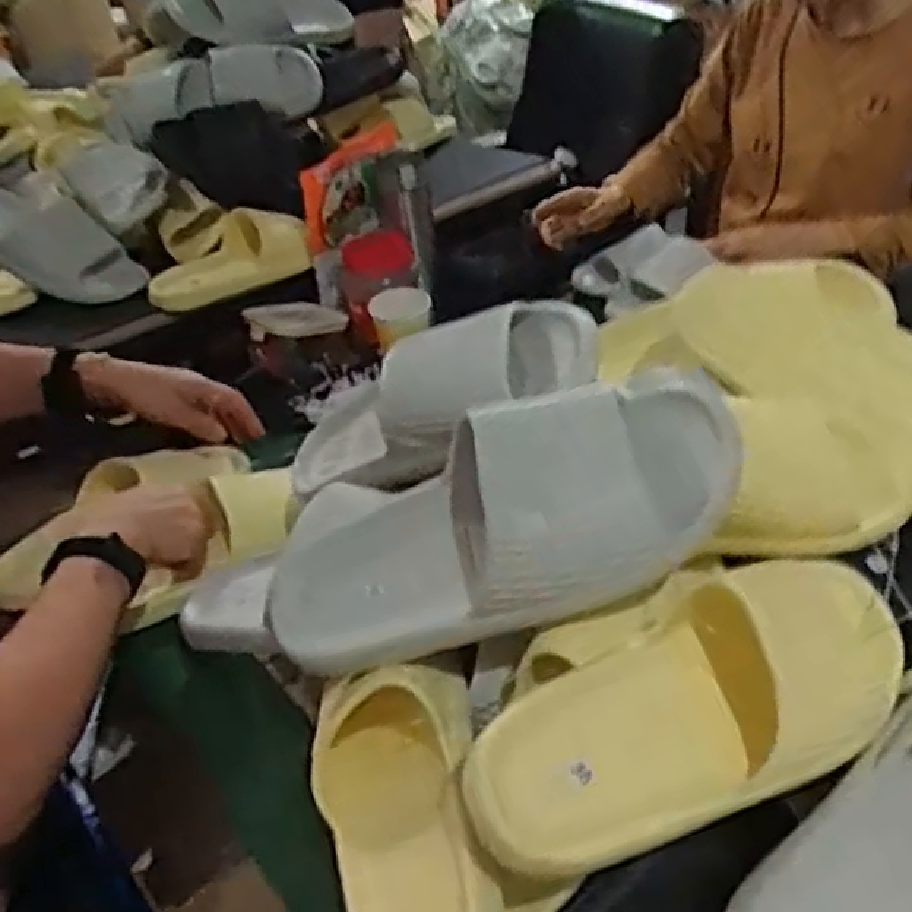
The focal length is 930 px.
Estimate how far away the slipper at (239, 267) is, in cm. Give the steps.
Edges: (147, 287), (305, 232)
Physical size across the view ≈ 20.6 cm
Size in the image = √((305 - 147)² + (287 - 232)²) = 167 px
Distance = focal length × physical size / size in the image = 930 × 20.6 / 167 = 114.7 cm
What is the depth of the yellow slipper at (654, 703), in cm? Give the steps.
Edges: (464, 798), (894, 616)
Physical size across the view ≈ 24.2 cm
Size in the image = √((894 - 464)² + (798 - 616)²) = 467 px
Distance = focal length × physical size / size in the image = 930 × 24.2 / 467 = 48.2 cm
